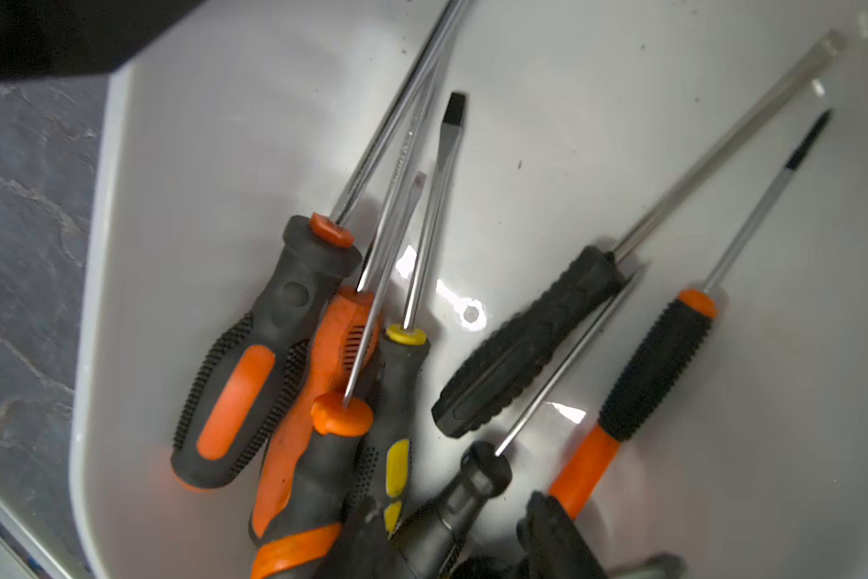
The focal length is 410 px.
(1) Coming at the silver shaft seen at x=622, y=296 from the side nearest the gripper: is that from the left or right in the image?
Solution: left
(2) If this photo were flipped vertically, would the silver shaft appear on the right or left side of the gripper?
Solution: right
